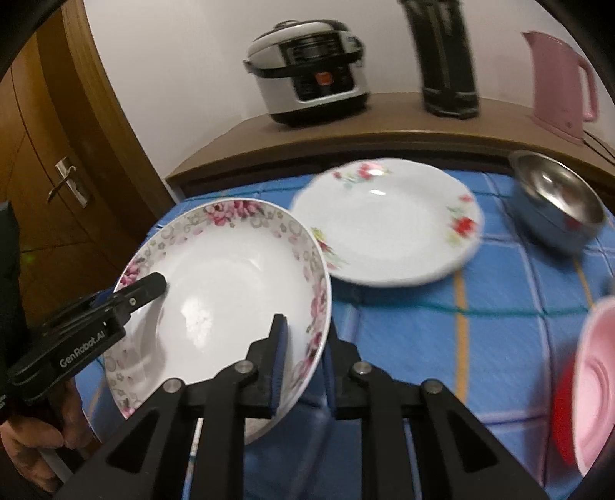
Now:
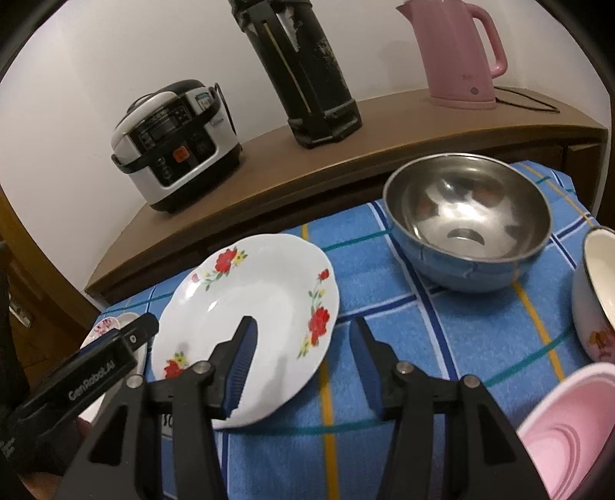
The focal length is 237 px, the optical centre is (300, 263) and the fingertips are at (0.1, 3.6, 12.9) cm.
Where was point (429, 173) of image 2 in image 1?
[539, 165]
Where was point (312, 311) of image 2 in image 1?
[453, 219]
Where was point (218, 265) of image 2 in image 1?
[362, 171]
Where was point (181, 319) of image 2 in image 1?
[324, 204]
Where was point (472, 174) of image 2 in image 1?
[566, 179]
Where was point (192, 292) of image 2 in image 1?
[334, 186]
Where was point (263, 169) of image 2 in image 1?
[394, 117]
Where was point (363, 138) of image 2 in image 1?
[480, 124]
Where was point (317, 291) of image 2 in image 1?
[459, 207]
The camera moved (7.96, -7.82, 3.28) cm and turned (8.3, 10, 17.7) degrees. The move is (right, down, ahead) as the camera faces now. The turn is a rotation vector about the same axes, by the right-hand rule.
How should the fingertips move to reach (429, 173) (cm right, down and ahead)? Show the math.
Match in image 1: (539, 165)
Lens distortion: too large to triangulate
Depth by eye ≈ 16.4 cm
Right of the camera ≈ 10.7 cm
Down from the camera ≈ -7.4 cm
Offset = (right, down, depth) - fingertips = (10.7, -7.4, 16.4) - (0.1, 3.6, 12.9) = (10.6, -11.0, 3.5) cm
Between the fingers? no
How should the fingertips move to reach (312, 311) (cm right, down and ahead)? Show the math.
Match in image 1: (453, 219)
Lens distortion: too large to triangulate
Depth by eye ≈ 16.1 cm
Right of the camera = (x - centre x) * depth / focal length = (312 - 300) * 16.1 / 237 = 0.8 cm
Down from the camera = (y - centre y) * depth / focal length = (311 - 263) * 16.1 / 237 = 3.3 cm
Offset = (right, down, depth) - fingertips = (0.8, 3.3, 16.1) - (0.1, 3.6, 12.9) = (0.7, -0.3, 3.2) cm
Between the fingers? no
